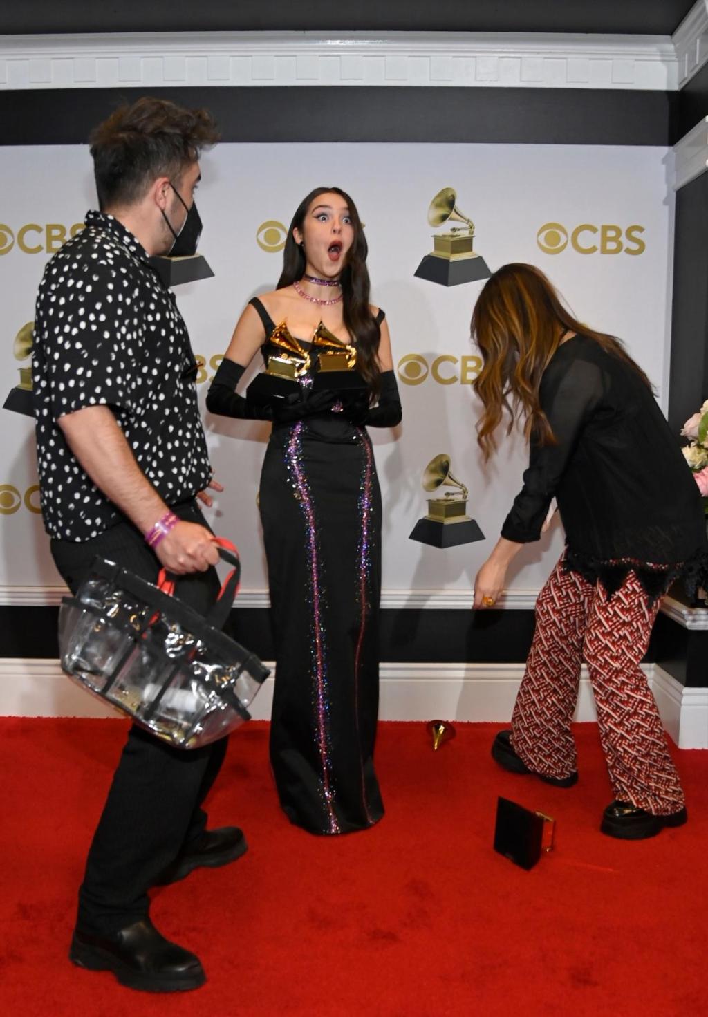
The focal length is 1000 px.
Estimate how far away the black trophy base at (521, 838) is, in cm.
261.3
